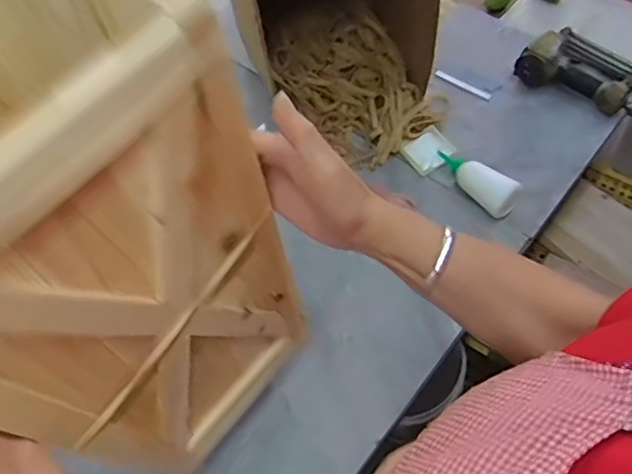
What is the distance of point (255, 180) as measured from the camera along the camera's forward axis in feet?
1.455

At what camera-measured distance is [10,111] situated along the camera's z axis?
0.505 metres

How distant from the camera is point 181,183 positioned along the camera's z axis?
38.3 centimetres

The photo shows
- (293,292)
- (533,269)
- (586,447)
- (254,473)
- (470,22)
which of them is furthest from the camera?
(470,22)

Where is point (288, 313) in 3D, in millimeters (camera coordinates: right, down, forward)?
(-28, 80, 601)

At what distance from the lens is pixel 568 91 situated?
984 millimetres

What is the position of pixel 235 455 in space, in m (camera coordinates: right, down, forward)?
(-0.108, 0.293, 0.774)

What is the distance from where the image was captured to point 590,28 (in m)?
1.192

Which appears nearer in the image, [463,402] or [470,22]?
[463,402]

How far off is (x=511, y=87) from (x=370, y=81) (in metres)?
0.259

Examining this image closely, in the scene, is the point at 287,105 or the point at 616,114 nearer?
the point at 287,105

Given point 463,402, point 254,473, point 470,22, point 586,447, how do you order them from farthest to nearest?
point 470,22
point 254,473
point 463,402
point 586,447

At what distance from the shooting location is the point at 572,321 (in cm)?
40.5

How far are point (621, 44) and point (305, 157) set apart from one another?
1121 mm

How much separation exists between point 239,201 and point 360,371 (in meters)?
0.443

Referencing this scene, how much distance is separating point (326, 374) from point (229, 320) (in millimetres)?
329

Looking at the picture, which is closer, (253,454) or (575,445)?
(575,445)

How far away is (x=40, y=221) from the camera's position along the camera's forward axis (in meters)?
0.326

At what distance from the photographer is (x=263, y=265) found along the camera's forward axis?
528 millimetres

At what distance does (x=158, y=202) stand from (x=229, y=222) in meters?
0.087

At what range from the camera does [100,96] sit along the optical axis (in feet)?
1.024

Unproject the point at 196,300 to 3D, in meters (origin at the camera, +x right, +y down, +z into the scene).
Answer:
(-0.095, 0.051, 0.463)

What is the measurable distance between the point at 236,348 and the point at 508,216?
20.05 inches
